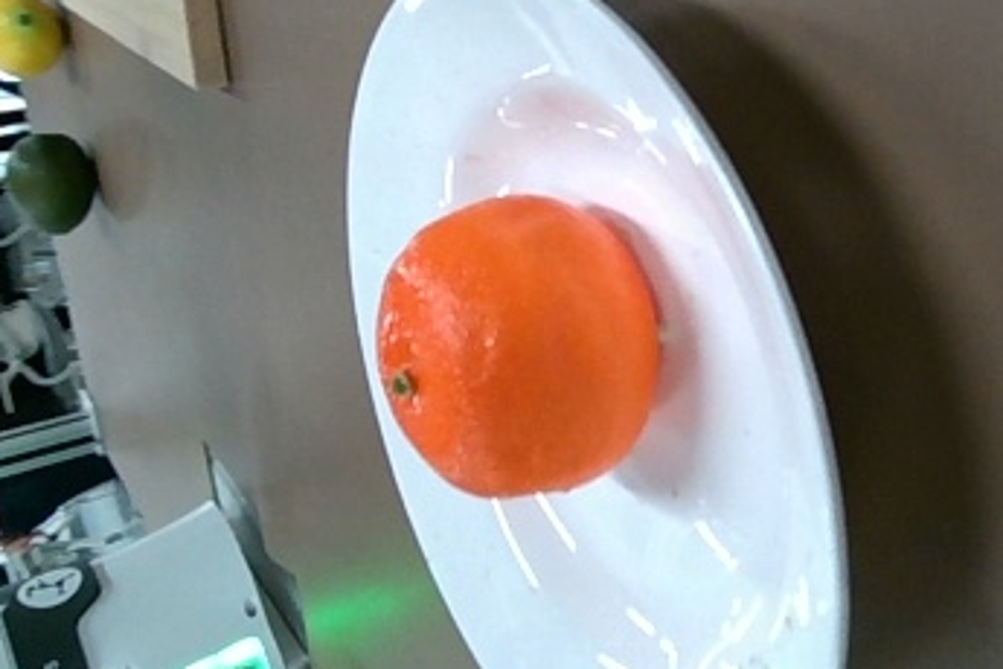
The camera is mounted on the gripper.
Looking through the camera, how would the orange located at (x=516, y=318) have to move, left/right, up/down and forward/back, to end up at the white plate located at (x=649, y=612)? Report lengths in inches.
1.1 inches right, 3.0 inches down and 2.0 inches forward.

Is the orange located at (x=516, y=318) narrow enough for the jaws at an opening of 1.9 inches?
No.

